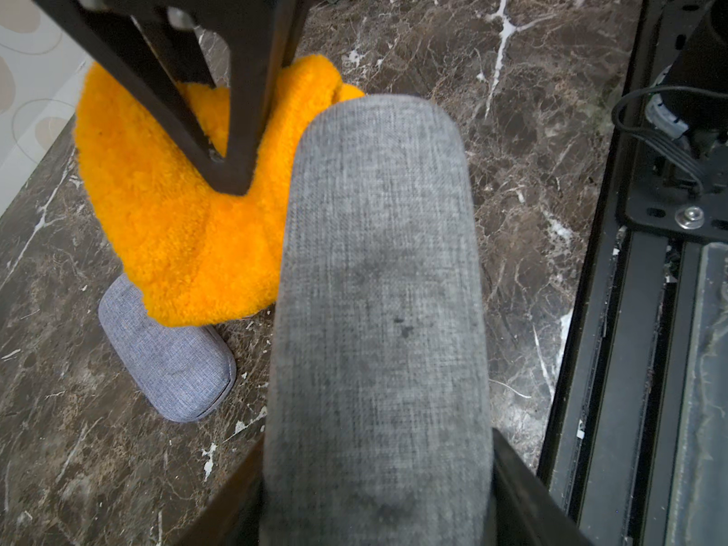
<question>quick check: point (578, 465) or point (567, 138) closer to cam?
1. point (567, 138) 2. point (578, 465)</question>
<answer>2. point (578, 465)</answer>
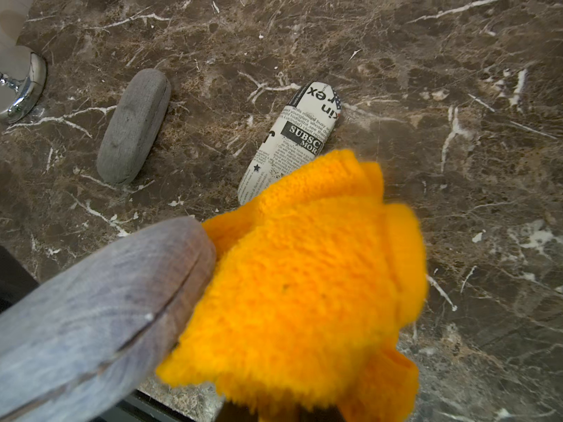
<question>quick check: point (136, 219) or point (78, 387) closer to cam?
1. point (136, 219) 2. point (78, 387)</question>
<answer>2. point (78, 387)</answer>
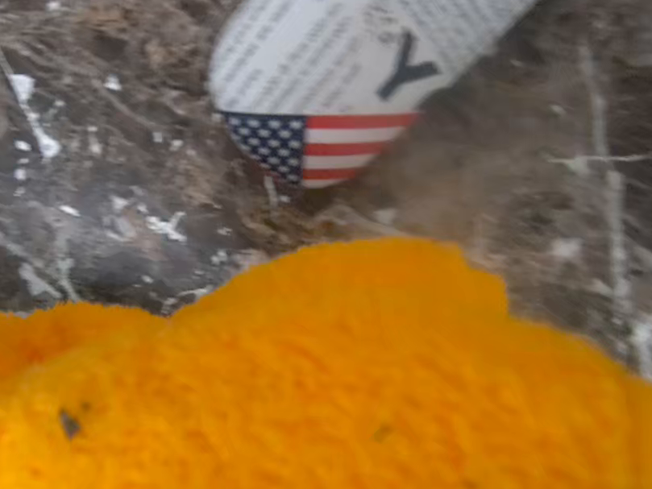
<question>quick check: point (51, 129) or point (146, 377) closer to cam?
1. point (146, 377) 2. point (51, 129)</question>
<answer>1. point (146, 377)</answer>
